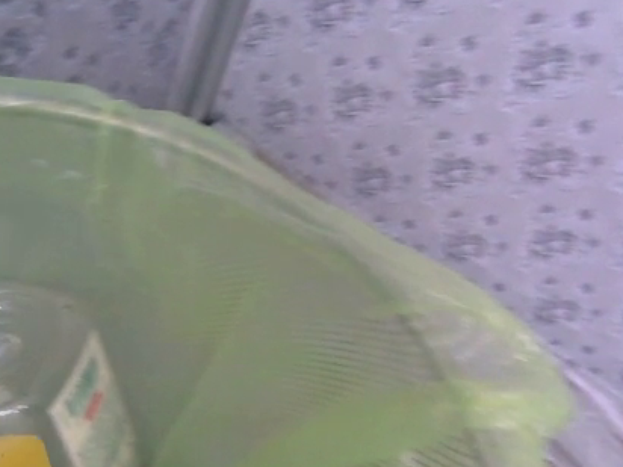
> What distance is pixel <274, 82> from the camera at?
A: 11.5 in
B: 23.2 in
B
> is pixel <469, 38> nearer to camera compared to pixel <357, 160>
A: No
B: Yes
B
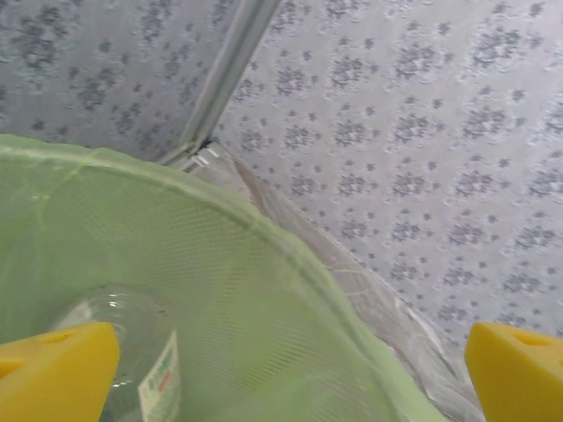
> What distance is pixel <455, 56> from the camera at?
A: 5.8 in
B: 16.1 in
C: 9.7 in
B
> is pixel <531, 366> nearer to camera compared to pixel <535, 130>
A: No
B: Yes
B
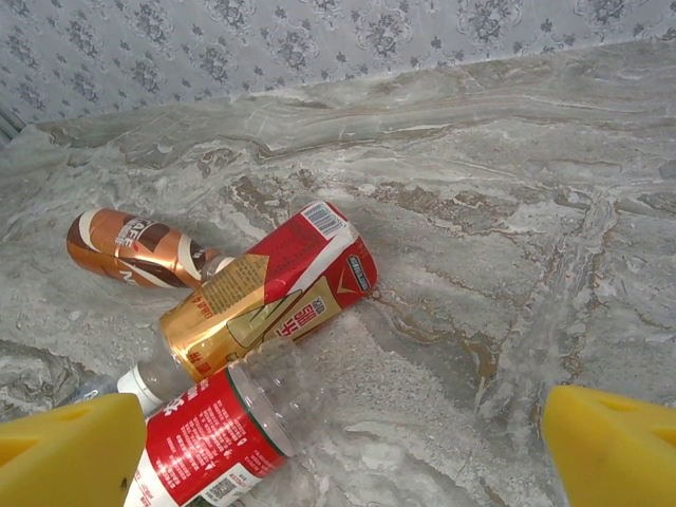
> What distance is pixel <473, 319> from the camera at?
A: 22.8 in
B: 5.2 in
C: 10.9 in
C
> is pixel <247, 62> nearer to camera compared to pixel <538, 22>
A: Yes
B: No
B
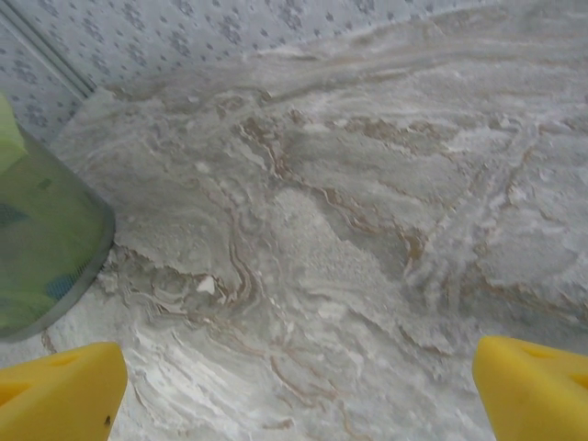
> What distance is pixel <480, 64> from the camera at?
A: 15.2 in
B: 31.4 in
A
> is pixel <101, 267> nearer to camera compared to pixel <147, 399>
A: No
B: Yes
A
